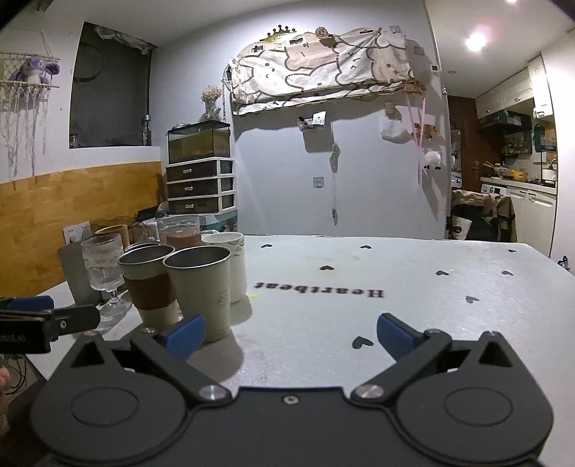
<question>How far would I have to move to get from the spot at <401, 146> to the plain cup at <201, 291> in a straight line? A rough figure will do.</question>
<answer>~122cm</answer>
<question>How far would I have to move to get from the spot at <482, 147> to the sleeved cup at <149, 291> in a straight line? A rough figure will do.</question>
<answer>~382cm</answer>
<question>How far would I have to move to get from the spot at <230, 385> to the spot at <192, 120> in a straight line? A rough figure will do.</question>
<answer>~160cm</answer>
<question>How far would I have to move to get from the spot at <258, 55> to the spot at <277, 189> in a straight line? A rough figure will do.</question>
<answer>~80cm</answer>
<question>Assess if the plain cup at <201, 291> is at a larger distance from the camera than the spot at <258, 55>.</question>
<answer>No</answer>
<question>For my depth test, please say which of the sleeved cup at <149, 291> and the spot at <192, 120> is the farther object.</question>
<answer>The spot at <192, 120></answer>
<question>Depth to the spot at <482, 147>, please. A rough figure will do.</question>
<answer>~266cm</answer>
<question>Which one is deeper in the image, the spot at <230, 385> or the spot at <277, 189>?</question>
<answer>The spot at <277, 189></answer>
